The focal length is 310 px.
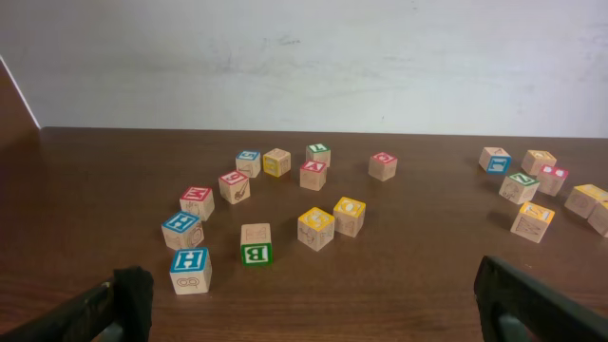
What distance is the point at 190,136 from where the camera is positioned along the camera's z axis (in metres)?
0.590

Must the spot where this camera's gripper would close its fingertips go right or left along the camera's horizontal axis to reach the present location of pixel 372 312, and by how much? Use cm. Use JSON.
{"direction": "right", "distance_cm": 6.1}

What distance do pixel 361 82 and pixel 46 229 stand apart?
0.521m

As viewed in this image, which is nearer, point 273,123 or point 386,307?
point 386,307

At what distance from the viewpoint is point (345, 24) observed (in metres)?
0.528

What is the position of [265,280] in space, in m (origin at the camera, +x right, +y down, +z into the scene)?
(-0.038, 0.106, 0.299)

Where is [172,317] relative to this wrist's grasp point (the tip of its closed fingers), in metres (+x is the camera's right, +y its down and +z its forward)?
(-0.113, 0.092, 0.169)

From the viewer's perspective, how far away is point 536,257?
331mm

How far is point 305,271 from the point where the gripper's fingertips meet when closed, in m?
0.225

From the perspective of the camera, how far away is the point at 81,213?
383 millimetres

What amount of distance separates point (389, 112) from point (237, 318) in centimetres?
47.8

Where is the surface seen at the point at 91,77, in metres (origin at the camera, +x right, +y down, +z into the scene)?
(-0.396, -0.175, 0.568)

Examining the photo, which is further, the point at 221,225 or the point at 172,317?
the point at 221,225

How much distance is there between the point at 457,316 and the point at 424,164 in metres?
0.283

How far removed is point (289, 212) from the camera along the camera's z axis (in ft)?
1.288

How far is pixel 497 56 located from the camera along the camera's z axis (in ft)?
1.819

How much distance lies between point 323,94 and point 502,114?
0.359 metres

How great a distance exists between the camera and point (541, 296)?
0.069 m

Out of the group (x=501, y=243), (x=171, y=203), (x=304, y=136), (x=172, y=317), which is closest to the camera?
(x=172, y=317)

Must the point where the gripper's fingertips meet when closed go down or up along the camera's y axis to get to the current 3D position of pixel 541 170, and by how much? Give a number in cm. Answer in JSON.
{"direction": "up", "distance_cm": 3.5}

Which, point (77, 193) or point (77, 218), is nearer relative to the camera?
point (77, 218)

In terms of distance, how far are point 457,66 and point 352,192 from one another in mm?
334

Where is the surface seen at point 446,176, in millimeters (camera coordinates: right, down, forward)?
(220, 7, 476)

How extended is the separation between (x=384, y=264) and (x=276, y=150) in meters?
0.238

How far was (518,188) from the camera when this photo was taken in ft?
1.358

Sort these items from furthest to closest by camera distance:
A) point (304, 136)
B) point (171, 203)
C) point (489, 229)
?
point (304, 136) > point (171, 203) > point (489, 229)

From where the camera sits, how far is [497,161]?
48.3 cm
